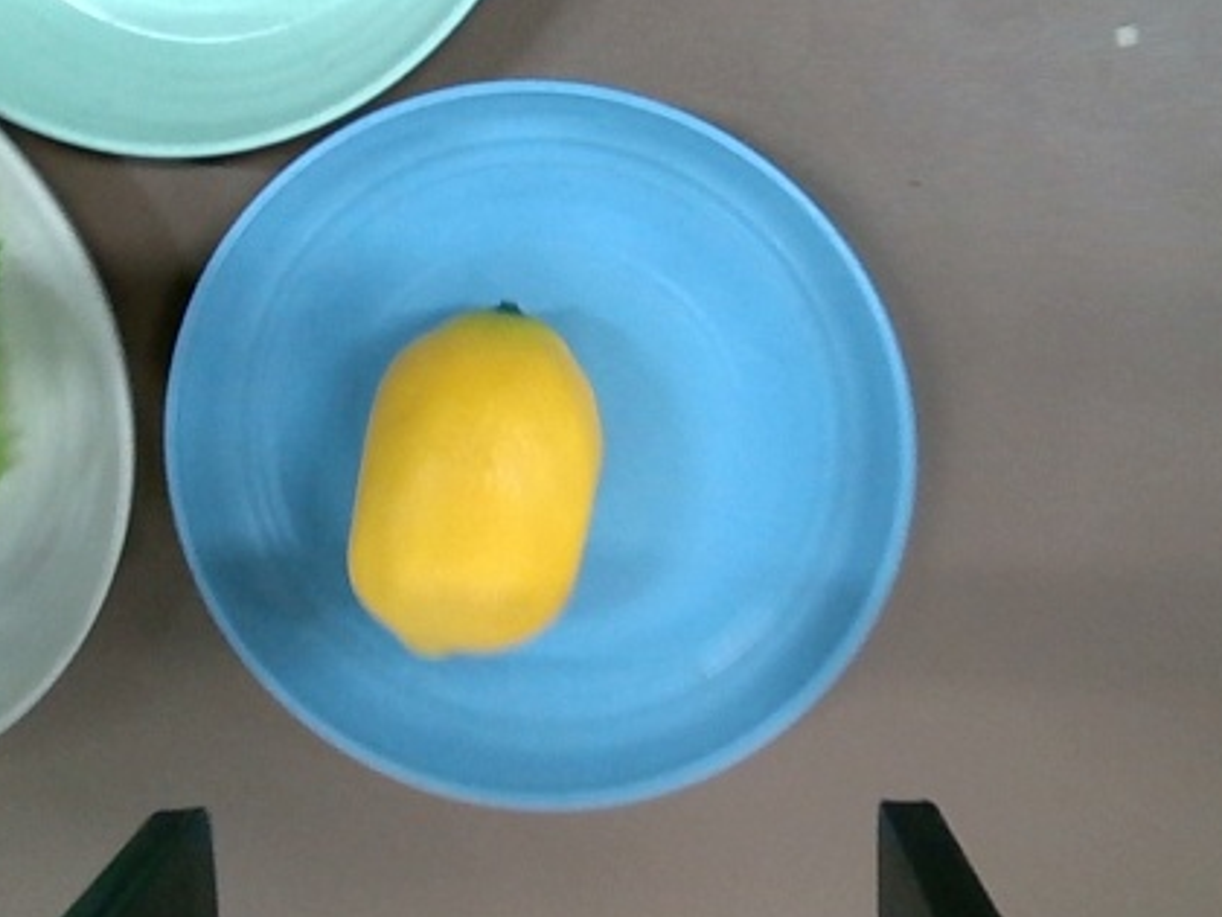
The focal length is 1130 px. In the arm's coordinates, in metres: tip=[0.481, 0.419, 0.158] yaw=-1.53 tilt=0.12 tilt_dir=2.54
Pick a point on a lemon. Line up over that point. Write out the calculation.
Lemon: at (481, 452)
Going straight down, the gripper lands at: (616, 511)
Offset right in the image ≈ -0.028 m
Offset up in the image ≈ 0.031 m
Image right, in the arm's axes = (cos(yaw), sin(yaw)) = (cos(-1.53), sin(-1.53)) = (0.041, -0.999)
Image up, in the arm's axes = (-sin(yaw), cos(yaw)) = (0.999, 0.041)
Move = offset right × image right + offset up × image up = -0.028 × (0.041, -0.999) + 0.031 × (0.999, 0.041) = (0.030, 0.029) m
Target = tip + move = (0.481, 0.419) + (0.030, 0.029) = (0.511, 0.448) m
Length of the move = √(0.030² + 0.029²) = 0.042 m
Lined up before the move (within 0.02 m)? 0.042 ≥ 0.02, so no
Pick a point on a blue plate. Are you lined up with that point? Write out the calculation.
Blue plate: at (720, 315)
Going straight down, the gripper lands at: (616, 511)
Offset right in the image ≈ 0.028 m
Offset up in the image ≈ 0.056 m
Image right, in the arm's axes = (cos(yaw), sin(yaw)) = (cos(-1.53), sin(-1.53)) = (0.041, -0.999)
Image up, in the arm's axes = (-sin(yaw), cos(yaw)) = (0.999, 0.041)
Move = offset right × image right + offset up × image up = 0.028 × (0.041, -0.999) + 0.056 × (0.999, 0.041) = (0.057, -0.026) m
Target = tip + move = (0.481, 0.419) + (0.057, -0.026) = (0.538, 0.393) m
Length of the move = √(0.057² + (-0.026)²) = 0.063 m
Lined up (within 0.02 m)? 0.063 ≥ 0.02, so no
